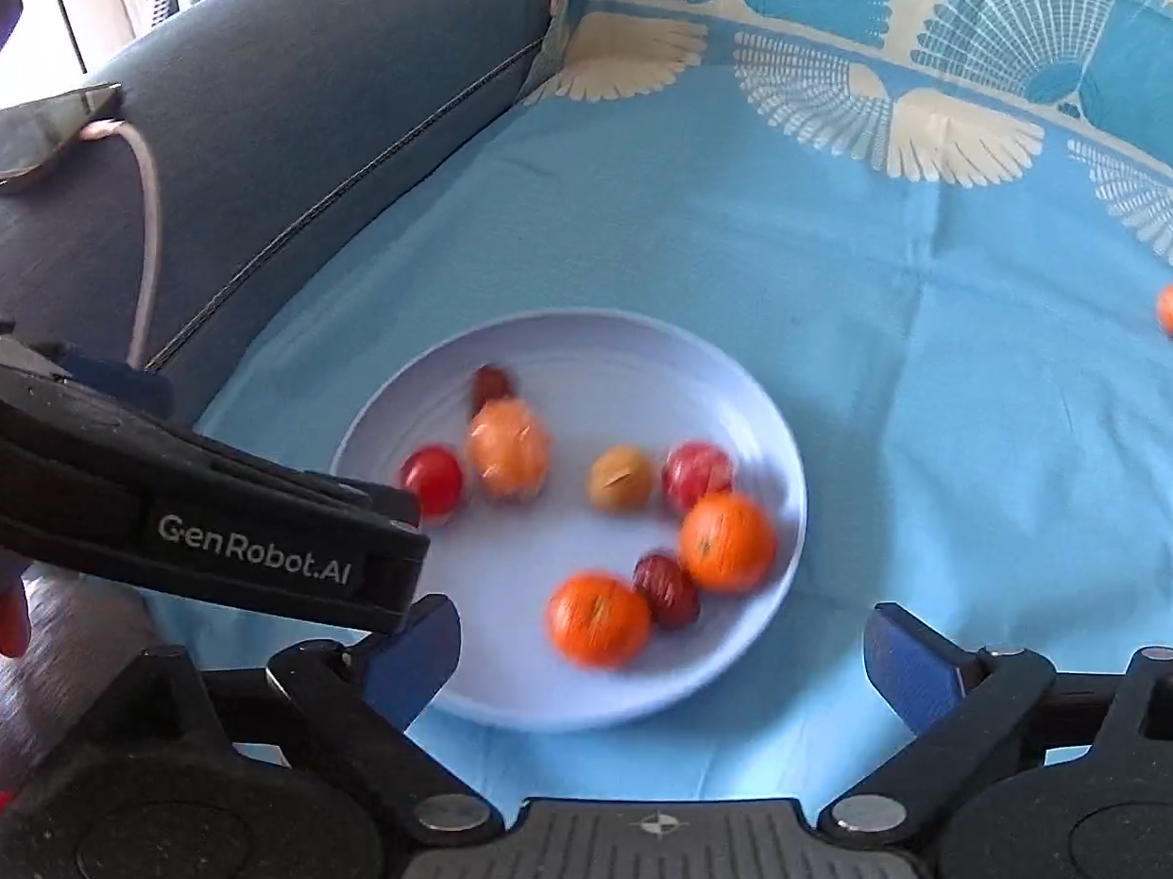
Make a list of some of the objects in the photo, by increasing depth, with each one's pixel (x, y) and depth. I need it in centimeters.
- orange fruit: [594, 619], 24.2 cm
- red round fruit: [672, 598], 25.7 cm
- orange fruit: [728, 544], 25.8 cm
- red round fruit: [433, 475], 27.7 cm
- orange fruit: [508, 446], 28.3 cm
- red round fruit: [692, 471], 28.5 cm
- yellow-brown round fruit: [620, 480], 28.9 cm
- dark red date: [490, 382], 31.7 cm
- white round plate: [597, 380], 33.1 cm

